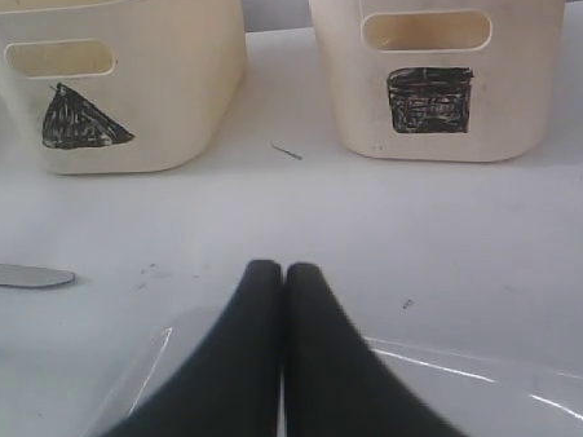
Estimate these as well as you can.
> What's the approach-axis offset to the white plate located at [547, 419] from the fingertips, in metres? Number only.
0.141
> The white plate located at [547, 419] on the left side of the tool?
no
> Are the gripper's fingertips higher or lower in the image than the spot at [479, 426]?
higher
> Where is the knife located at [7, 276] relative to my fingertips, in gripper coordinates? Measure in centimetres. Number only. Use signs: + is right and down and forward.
-20.0, 18.7, 31.0
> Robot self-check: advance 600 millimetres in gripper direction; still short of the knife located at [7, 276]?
no
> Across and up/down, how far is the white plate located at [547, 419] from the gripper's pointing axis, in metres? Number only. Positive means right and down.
0.129, 0.162
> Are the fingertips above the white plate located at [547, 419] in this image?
yes
